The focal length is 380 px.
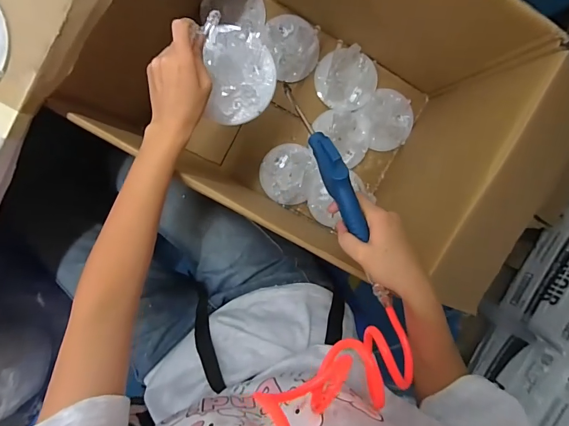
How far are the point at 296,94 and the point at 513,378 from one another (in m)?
0.926

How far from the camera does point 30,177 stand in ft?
2.319

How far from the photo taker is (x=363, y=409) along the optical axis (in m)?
0.327

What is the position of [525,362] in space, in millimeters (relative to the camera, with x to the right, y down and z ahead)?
(642, 398, 1004)

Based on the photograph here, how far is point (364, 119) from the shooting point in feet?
2.668

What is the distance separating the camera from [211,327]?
0.526m

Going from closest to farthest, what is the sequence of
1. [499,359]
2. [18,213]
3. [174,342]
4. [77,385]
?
[77,385] → [174,342] → [18,213] → [499,359]

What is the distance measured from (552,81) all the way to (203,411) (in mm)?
552

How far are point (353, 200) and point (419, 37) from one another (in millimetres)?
352

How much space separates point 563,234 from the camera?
107.7cm

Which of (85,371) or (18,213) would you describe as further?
(18,213)

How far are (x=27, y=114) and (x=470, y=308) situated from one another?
646 mm

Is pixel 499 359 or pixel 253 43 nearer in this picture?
pixel 253 43

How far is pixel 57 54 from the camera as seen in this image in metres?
0.384

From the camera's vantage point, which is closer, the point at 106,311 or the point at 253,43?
the point at 106,311

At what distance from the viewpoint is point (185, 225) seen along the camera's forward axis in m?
0.614

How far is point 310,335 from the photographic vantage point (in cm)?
52.8

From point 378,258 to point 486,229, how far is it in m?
0.235

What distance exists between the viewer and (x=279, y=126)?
810 millimetres

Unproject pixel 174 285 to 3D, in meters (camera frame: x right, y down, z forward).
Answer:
(-0.187, 0.123, 0.641)

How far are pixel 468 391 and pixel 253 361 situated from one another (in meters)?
0.254

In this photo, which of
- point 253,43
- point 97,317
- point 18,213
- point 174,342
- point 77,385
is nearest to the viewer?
point 77,385

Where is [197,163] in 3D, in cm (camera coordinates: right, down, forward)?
(-18.1, -10.3, 78.6)
